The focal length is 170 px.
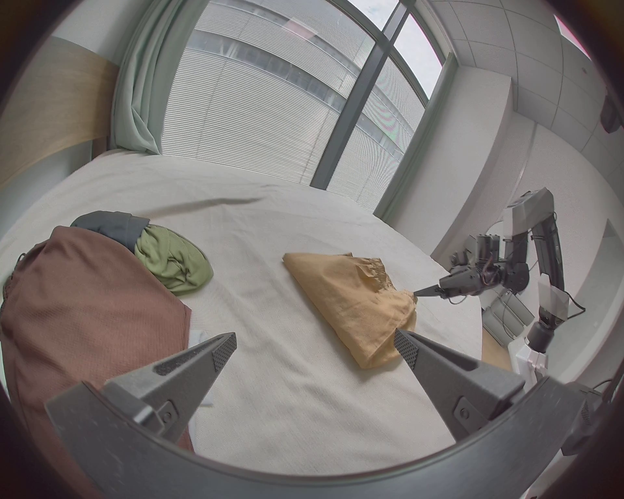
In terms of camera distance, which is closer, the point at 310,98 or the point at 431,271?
the point at 431,271

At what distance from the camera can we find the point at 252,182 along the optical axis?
0.792 metres

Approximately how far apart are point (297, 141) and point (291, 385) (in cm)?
144.5

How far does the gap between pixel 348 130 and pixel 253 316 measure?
1546mm

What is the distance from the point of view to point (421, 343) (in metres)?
0.068

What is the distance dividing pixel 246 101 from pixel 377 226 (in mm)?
1178

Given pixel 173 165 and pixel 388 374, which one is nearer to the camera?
pixel 388 374

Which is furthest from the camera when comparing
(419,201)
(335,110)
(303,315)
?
(419,201)

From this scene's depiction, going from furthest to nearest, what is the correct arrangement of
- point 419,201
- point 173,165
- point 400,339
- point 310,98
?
point 419,201, point 310,98, point 173,165, point 400,339

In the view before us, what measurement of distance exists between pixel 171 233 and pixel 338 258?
0.334 meters

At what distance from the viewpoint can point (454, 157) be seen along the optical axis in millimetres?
1384

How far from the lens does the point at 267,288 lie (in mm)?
278

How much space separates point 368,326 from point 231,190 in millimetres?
624

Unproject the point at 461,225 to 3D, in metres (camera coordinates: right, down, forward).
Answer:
(1.909, -0.304, 1.692)

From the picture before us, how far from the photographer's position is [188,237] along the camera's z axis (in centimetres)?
28.9

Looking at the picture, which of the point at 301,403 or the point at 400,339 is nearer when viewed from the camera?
the point at 400,339

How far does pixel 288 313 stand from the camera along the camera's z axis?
253 mm

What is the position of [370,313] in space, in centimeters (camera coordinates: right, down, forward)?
(9.7, 10.5, 25.7)

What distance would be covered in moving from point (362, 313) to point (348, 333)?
0.145 ft

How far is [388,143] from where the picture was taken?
152.9 centimetres

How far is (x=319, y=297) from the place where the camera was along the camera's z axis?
0.896 feet

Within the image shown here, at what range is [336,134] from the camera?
128.7 cm

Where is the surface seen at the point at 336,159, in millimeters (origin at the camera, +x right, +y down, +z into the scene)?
(219, -800, 1382)
